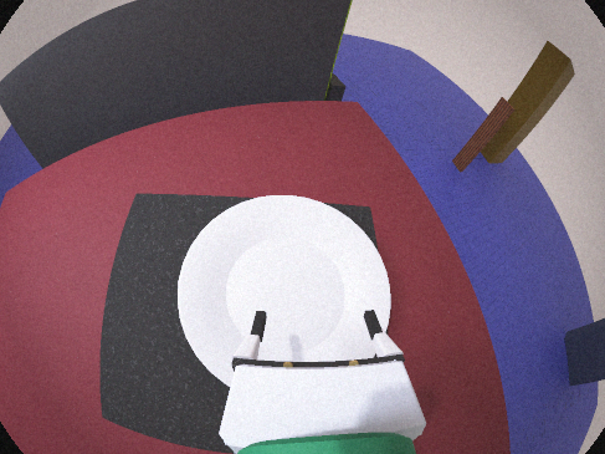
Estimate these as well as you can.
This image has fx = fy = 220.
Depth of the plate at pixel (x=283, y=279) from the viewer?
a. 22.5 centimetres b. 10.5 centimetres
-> a. 22.5 centimetres
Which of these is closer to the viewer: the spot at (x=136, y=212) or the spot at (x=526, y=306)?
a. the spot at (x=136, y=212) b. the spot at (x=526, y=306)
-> a. the spot at (x=136, y=212)
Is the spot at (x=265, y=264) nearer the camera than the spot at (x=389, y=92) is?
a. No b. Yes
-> b. Yes
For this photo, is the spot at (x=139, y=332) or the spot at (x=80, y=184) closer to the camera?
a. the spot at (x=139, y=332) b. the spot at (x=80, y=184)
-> a. the spot at (x=139, y=332)
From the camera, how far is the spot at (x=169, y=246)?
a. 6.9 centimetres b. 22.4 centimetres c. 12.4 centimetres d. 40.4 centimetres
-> b. 22.4 centimetres
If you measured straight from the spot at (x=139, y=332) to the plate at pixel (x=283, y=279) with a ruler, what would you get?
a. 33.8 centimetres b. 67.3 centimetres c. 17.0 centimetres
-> c. 17.0 centimetres
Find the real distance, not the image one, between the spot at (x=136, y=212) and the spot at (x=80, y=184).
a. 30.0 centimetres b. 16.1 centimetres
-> b. 16.1 centimetres
